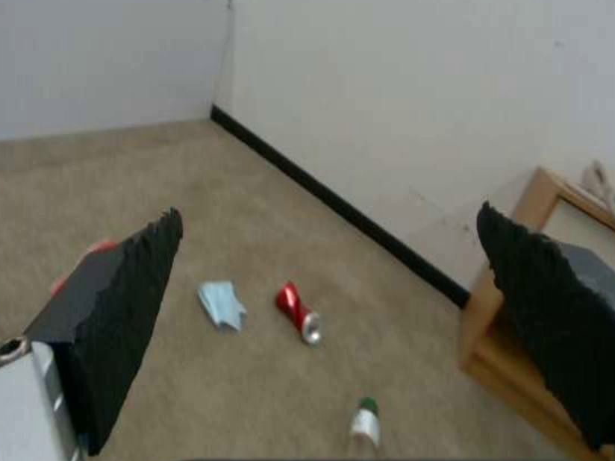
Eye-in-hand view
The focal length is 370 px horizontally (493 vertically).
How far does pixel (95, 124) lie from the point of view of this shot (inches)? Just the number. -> 43.6
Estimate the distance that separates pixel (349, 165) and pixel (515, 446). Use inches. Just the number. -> 34.2
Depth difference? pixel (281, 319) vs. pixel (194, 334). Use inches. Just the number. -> 6.2
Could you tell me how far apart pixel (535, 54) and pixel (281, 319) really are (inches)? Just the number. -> 39.1
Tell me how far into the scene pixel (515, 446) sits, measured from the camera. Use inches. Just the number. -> 35.5
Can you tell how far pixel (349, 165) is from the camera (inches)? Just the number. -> 56.5
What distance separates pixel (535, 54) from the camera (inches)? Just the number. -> 44.5
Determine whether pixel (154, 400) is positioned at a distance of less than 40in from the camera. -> Yes
